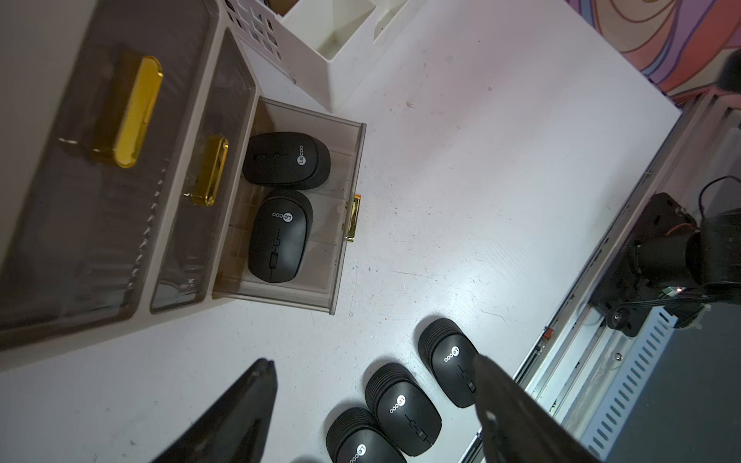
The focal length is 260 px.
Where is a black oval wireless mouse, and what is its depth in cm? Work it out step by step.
Pixel: (402, 409)
Opposite edges: (380, 425), (424, 393)
Size in pixels = sqrt((424 - 380)^2 + (425 - 393)^2) = 54 px
Physical size ≈ 5.8 cm
Distance from the camera = focal length * physical size / size in pixels = 260 * 5.8 / 54 = 27.9 cm
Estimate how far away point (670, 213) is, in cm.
37.4
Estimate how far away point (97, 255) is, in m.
0.124
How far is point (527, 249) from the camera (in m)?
0.352
